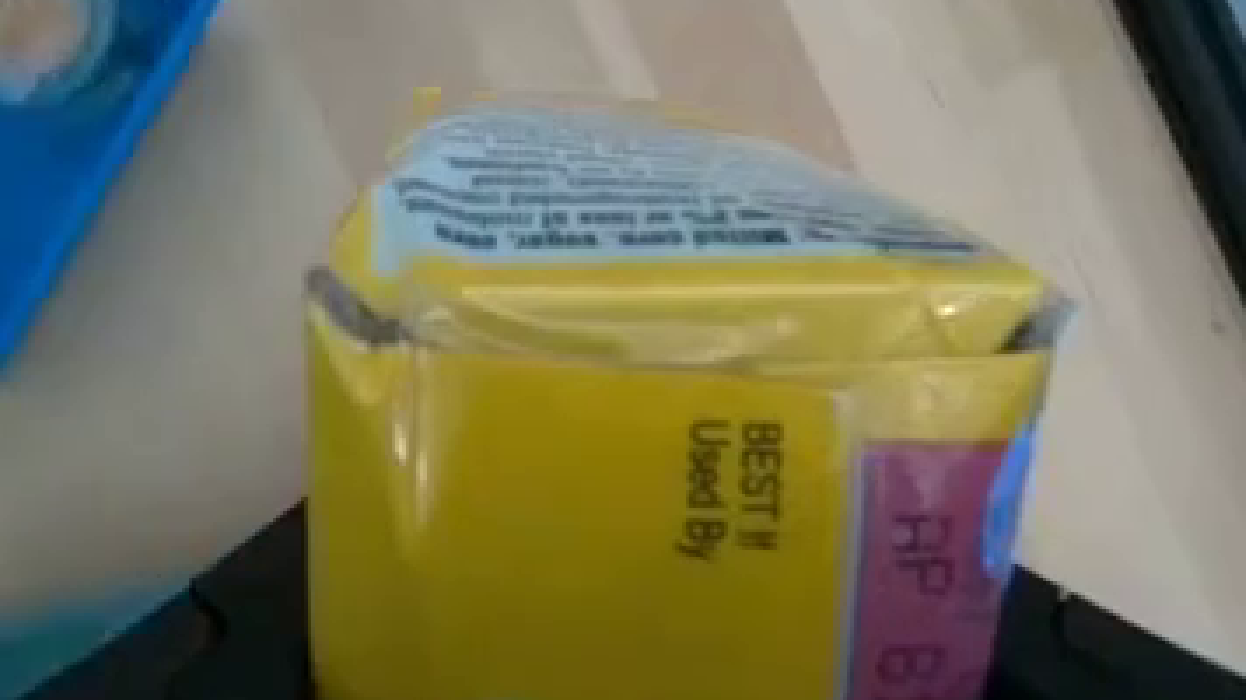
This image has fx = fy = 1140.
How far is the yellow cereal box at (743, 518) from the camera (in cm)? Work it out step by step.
Real span: about 4.0 cm
Edges: (313, 518), (1016, 518)
Apparent span = 1016 - 313 = 703 px
Depth = focal length * real span / apparent span = 1140 * 4.0 / 703 = 6.5 cm
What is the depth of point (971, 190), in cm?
35.4
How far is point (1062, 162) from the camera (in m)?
0.357
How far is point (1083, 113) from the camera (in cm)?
35.7
